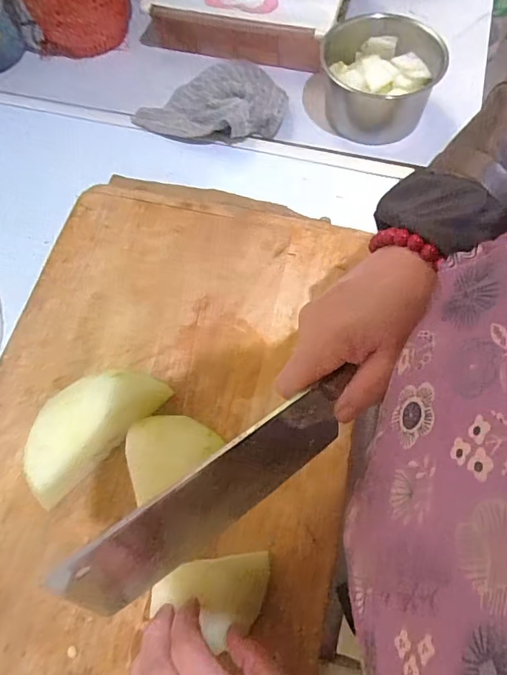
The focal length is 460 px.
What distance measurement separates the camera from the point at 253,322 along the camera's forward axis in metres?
0.457

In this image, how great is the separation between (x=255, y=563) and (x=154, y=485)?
99 millimetres

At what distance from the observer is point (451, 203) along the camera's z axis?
0.831ft

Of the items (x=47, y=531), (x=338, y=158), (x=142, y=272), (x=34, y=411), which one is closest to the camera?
(x=47, y=531)

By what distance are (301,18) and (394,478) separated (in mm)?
660

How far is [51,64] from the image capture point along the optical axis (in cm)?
75.2

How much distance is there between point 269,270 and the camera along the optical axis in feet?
1.578

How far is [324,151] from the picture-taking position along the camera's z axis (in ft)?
1.963

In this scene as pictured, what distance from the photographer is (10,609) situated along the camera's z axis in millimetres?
372

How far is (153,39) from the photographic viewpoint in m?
0.709

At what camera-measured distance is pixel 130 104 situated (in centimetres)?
82.8

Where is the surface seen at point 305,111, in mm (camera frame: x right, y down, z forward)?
(74, -318, 635)

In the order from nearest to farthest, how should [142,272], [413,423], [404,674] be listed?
1. [404,674]
2. [413,423]
3. [142,272]

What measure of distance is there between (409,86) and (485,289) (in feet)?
1.749

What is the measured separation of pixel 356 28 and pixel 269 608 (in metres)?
0.683

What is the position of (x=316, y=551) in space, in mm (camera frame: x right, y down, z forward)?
(51, 170, 371)

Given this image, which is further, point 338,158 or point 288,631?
point 338,158

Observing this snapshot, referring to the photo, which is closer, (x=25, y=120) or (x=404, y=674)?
(x=404, y=674)

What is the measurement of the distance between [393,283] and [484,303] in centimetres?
8.9

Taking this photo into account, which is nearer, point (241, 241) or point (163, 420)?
point (163, 420)

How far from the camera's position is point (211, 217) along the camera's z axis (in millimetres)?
509

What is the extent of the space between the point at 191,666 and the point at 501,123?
360 mm

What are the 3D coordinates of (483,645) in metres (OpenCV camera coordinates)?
(0.071, 0.094, 0.140)
